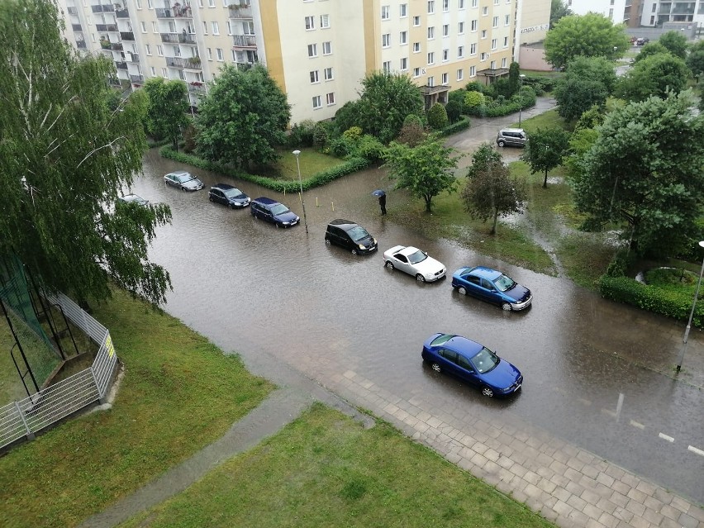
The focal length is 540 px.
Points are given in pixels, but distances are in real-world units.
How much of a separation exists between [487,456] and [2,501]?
510 inches

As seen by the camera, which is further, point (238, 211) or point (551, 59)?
point (551, 59)

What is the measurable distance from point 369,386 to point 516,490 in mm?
5961

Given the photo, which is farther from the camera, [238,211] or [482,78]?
[482,78]

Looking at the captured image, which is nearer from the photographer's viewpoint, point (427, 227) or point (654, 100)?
point (654, 100)

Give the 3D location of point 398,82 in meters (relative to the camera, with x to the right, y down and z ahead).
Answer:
(3.69, -14.36, 42.44)

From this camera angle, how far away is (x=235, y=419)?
16891mm

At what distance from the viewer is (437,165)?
30.9 m

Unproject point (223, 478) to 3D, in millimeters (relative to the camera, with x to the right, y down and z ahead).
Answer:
(-3496, 5823, 14617)

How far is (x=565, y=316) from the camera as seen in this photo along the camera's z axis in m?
22.1

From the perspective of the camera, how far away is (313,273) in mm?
26875

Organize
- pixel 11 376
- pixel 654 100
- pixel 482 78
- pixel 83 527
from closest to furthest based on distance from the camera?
pixel 83 527
pixel 11 376
pixel 654 100
pixel 482 78

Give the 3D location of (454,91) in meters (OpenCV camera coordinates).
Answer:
(10.59, -17.78, 55.31)

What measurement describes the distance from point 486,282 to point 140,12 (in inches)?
2018

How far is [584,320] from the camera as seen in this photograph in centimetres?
2183

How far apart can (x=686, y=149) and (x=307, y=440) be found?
19.0m

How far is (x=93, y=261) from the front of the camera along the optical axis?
735 inches

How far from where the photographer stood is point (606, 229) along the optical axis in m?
29.2

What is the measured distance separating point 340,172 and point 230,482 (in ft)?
92.4

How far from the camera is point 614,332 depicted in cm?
2103

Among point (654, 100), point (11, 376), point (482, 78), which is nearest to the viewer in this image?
point (11, 376)

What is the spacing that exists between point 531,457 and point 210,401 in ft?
33.1

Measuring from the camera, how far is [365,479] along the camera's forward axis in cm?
1443
